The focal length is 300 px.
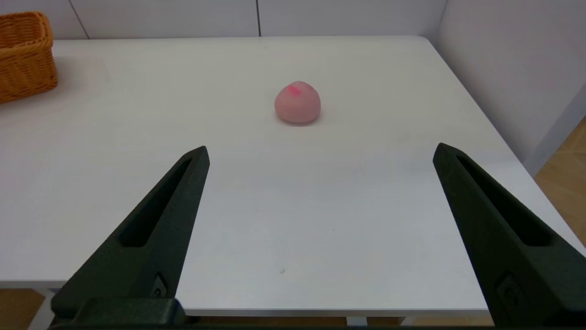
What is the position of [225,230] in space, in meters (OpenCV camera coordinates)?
(-0.070, 0.067, 0.302)

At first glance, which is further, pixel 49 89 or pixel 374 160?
pixel 49 89

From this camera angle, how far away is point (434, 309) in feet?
0.79

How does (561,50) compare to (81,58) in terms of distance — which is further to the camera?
(81,58)

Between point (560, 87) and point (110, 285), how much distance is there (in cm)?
45.5

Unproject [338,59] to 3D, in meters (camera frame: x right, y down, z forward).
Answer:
(0.086, -0.203, 0.569)

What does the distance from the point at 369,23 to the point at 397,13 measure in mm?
59

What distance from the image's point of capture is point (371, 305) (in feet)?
0.80

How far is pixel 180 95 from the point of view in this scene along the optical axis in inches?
19.47

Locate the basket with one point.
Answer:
(25, 55)

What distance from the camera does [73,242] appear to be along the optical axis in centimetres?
29.7

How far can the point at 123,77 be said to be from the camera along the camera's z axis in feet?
1.80

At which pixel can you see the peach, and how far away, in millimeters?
[297,102], 395 millimeters

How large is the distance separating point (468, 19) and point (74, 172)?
66.9 centimetres

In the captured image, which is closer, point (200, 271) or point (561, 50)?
point (200, 271)

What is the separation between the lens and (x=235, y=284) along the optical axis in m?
0.26

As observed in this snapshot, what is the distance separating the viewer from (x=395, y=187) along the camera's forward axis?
0.34 m

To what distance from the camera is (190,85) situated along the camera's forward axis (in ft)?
1.69

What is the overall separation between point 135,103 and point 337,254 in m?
0.41
